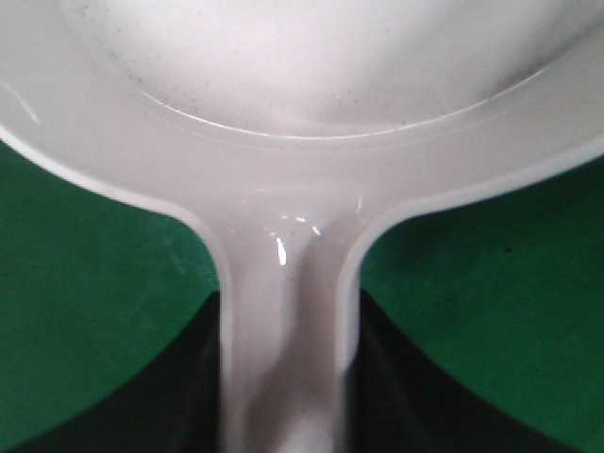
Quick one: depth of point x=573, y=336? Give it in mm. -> 175 millimeters.
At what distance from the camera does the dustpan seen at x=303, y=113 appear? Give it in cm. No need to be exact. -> 16 centimeters.
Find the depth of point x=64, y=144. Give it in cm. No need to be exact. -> 12 centimeters.
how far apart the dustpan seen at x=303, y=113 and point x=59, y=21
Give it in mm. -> 88 millimeters.
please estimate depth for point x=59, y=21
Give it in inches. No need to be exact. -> 6 inches.
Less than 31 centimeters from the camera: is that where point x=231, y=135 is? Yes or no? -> Yes.
